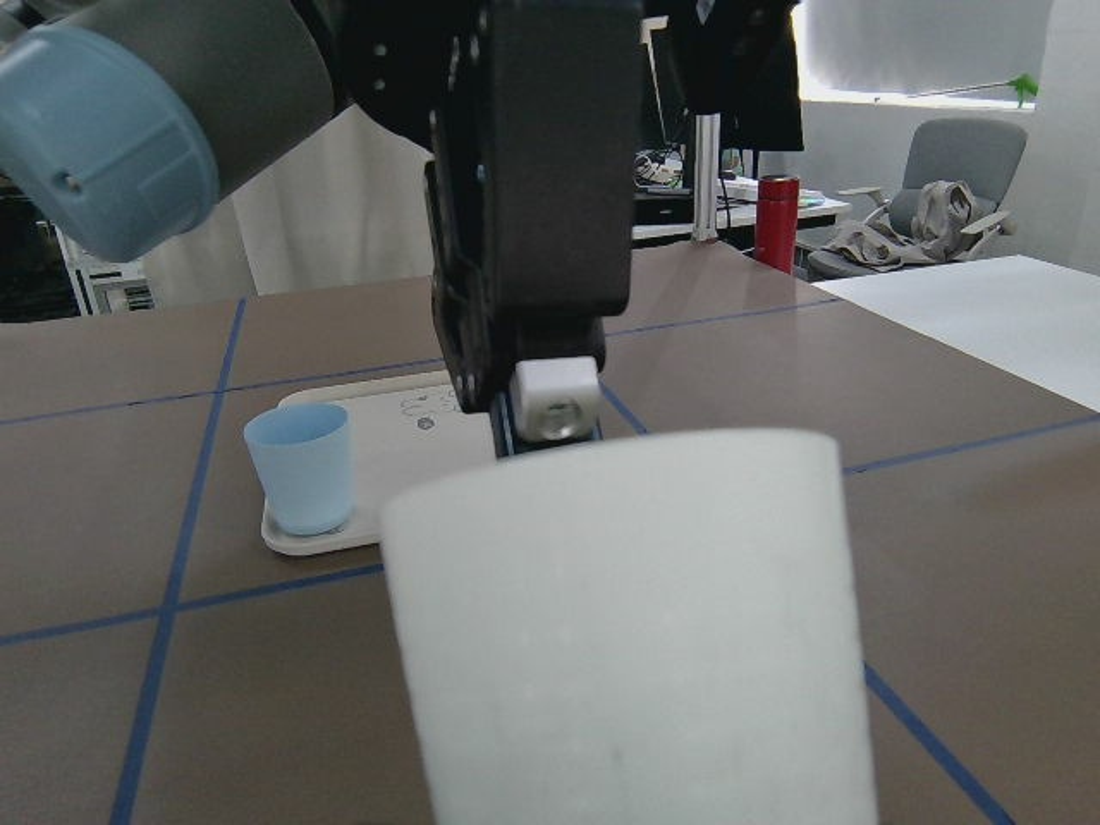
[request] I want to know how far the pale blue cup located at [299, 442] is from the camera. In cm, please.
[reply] Relative to the camera, the pale blue cup located at [299, 442] sits at a depth of 62.3 cm.
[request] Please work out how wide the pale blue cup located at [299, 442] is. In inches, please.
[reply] The real-world width of the pale blue cup located at [299, 442] is close to 2.6 in.
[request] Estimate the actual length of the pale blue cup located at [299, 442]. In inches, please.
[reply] The true length of the pale blue cup located at [299, 442], not its pixel size, is 4.0 in.
